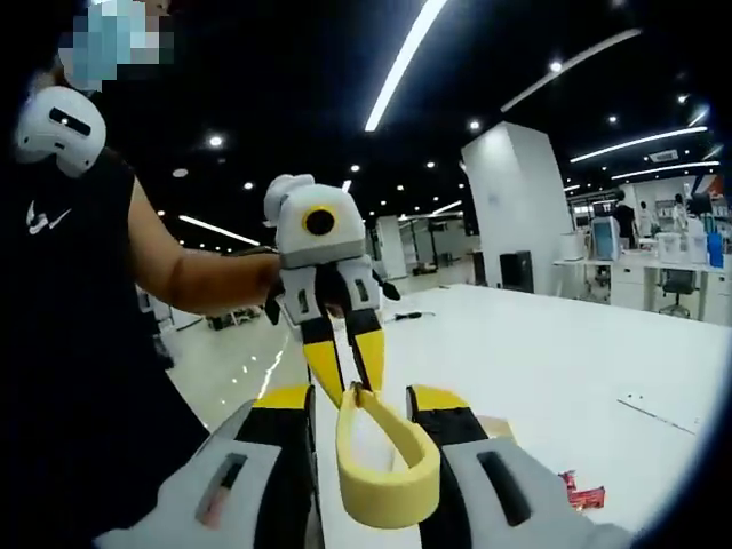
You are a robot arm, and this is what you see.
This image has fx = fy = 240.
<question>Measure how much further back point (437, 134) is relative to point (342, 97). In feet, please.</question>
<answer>2.9 feet</answer>
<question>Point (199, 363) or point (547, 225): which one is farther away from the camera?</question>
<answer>Point (199, 363)</answer>
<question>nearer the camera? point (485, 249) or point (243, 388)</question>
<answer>Point (243, 388)</answer>
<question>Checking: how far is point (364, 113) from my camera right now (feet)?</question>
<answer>7.8 feet</answer>
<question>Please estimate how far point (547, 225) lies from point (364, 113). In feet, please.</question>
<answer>8.5 feet</answer>
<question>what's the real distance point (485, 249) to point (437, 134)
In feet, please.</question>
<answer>6.0 feet</answer>
